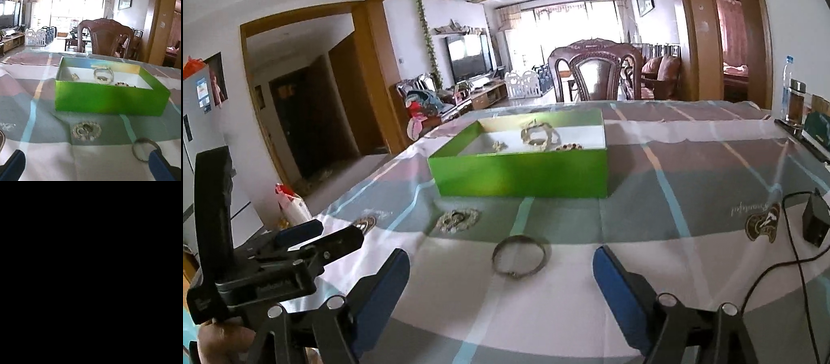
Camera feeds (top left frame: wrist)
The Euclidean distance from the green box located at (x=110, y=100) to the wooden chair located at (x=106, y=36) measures 0.930 m.
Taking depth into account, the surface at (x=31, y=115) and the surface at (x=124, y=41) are 1.080 m apart.
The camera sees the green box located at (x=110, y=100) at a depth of 0.330 m.
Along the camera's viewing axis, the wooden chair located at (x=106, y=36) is 1.144 m out.
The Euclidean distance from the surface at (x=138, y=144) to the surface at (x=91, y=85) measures 0.151 m.
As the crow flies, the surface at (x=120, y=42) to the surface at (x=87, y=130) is 1.025 m.
